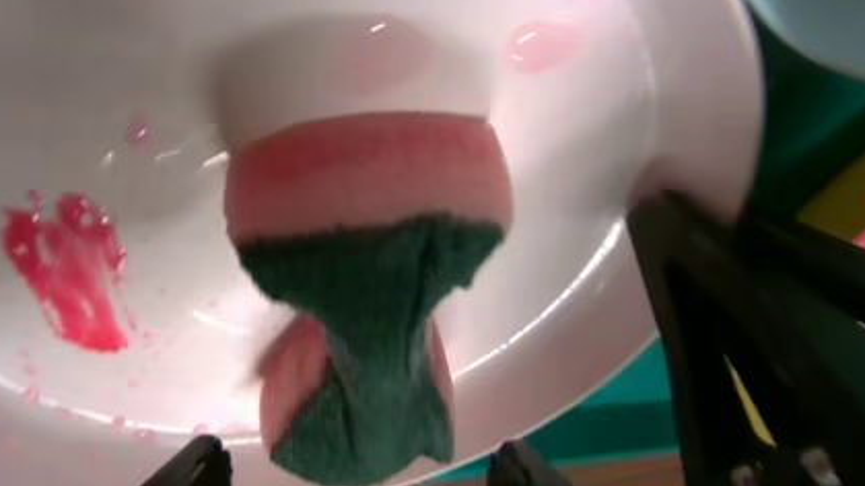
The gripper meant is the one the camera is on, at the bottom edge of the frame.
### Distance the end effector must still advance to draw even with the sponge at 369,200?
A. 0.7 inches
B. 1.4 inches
B. 1.4 inches

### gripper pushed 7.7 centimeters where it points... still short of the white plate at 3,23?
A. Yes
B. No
B. No

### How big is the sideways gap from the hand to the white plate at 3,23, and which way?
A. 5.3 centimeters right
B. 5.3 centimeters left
B. 5.3 centimeters left

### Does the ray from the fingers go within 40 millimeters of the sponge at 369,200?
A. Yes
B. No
A. Yes

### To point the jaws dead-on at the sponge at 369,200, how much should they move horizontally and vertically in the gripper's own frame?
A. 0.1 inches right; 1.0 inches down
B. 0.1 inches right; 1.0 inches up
B. 0.1 inches right; 1.0 inches up

